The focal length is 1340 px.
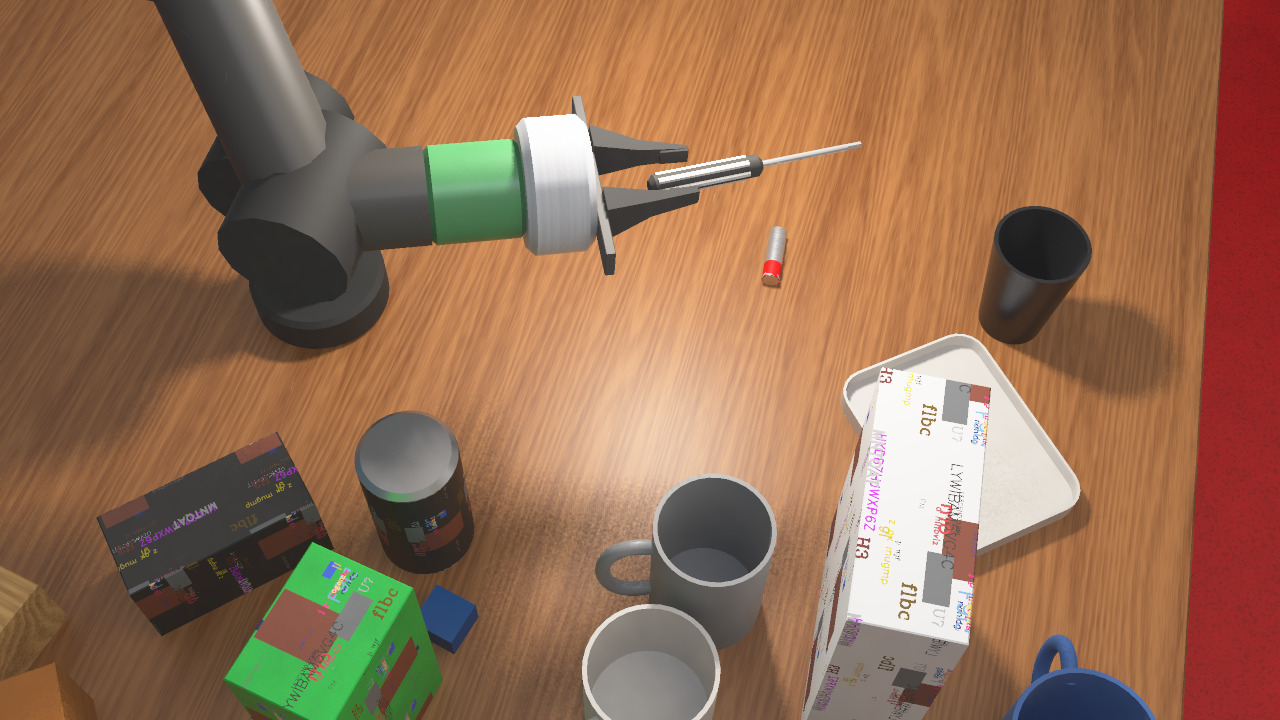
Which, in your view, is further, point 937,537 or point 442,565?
point 442,565

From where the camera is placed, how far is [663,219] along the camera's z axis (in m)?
1.11

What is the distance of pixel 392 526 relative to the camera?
872 mm

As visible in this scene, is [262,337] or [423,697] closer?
[423,697]

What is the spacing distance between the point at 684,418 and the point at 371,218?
32.3cm

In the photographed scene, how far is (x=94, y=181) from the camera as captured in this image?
112.1 cm

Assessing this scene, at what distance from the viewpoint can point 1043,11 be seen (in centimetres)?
124.7

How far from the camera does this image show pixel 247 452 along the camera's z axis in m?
0.91

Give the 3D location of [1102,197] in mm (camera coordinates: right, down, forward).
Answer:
(389, -137, 1129)

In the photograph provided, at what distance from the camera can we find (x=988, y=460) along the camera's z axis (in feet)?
3.25

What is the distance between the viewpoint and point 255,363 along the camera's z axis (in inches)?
40.48

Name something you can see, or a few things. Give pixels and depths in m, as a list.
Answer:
- box (901, 553): 0.712 m
- mug (705, 548): 0.948 m

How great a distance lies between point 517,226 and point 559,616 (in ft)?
0.93

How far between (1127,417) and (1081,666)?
0.679ft

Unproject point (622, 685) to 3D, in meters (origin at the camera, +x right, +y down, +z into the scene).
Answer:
(-0.012, 0.217, 0.894)

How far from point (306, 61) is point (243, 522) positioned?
0.49 m

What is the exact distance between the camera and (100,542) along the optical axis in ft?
3.11

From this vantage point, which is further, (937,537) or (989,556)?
(989,556)
